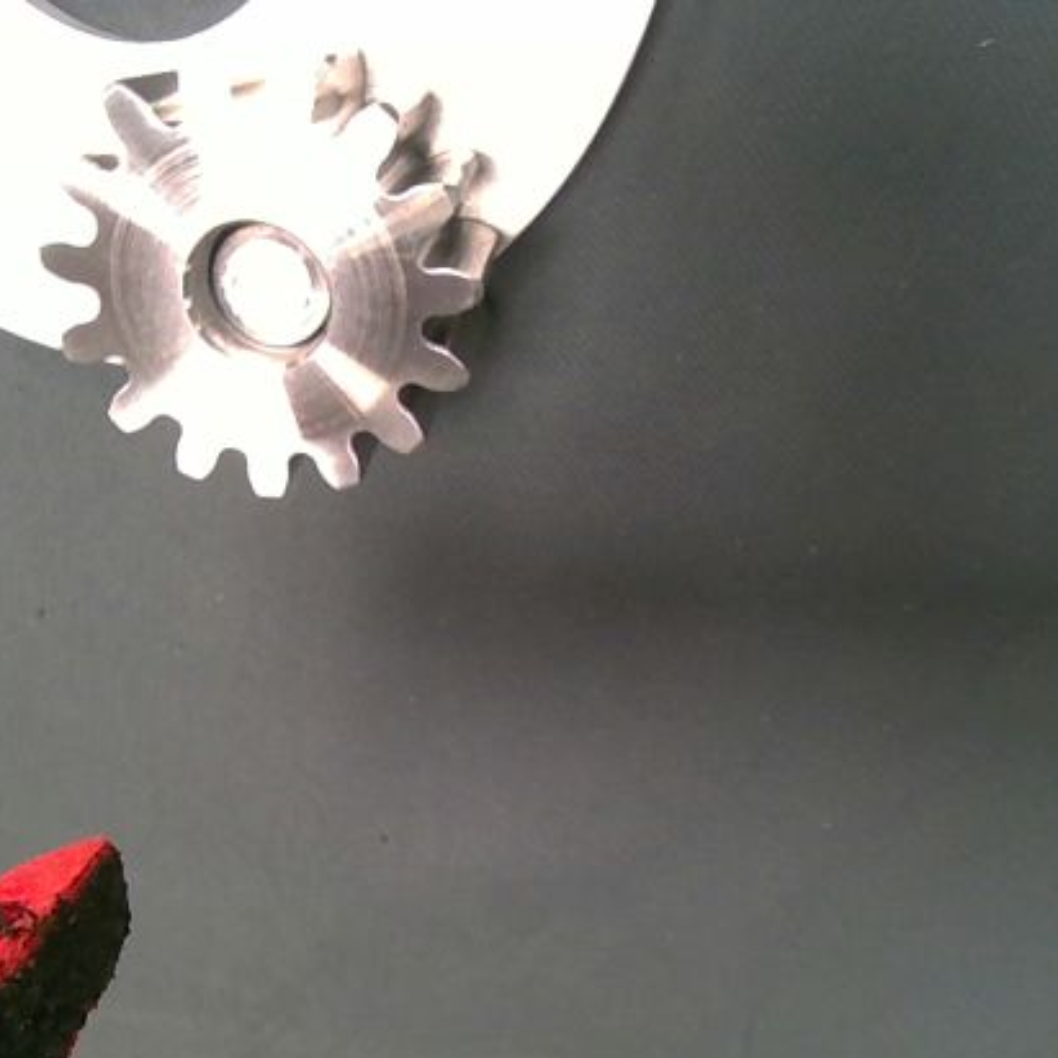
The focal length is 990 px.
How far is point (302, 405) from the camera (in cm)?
12.6
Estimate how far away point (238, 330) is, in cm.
12.3
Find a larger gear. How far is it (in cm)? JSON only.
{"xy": [263, 292], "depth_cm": 12.1}
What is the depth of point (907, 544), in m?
0.163
